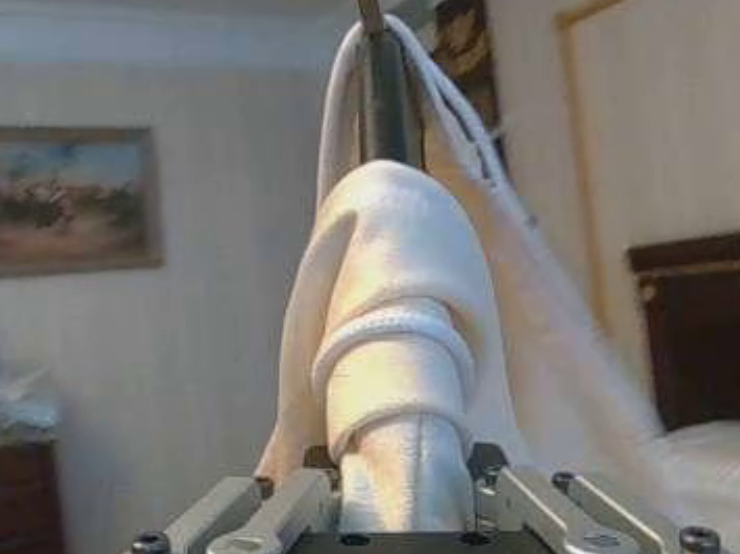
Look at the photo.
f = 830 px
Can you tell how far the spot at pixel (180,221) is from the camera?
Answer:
3.64 meters.
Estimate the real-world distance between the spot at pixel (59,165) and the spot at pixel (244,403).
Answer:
1.31 meters.
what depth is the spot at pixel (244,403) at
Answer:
3.73 meters.
